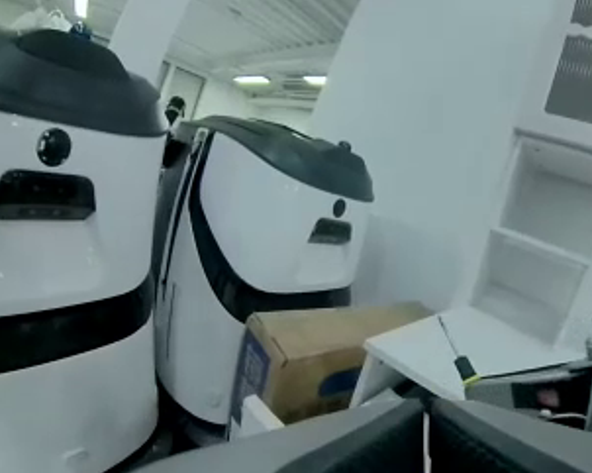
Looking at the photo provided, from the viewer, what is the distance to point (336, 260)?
928 millimetres

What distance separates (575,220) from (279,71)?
4810 millimetres

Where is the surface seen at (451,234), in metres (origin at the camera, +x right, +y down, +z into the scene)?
(0.542, -0.012, 0.954)

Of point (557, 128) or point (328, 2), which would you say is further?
point (328, 2)

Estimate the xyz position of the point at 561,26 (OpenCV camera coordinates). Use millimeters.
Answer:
(638, -612, 490)

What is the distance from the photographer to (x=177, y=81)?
18.617 ft

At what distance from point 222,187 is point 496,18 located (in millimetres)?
1203

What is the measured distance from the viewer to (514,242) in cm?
76.7

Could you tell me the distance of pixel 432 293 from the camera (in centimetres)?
99.2

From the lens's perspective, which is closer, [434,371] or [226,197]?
[434,371]

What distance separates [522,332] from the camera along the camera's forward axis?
624 millimetres

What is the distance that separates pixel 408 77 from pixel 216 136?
34.32 inches

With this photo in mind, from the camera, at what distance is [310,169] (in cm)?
77.2

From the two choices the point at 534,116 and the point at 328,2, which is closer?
the point at 534,116

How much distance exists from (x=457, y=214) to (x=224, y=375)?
2.955 feet

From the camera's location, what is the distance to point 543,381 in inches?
5.51

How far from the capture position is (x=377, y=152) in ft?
4.143

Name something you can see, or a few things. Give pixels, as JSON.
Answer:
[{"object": "screwdriver", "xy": [459, 360]}]
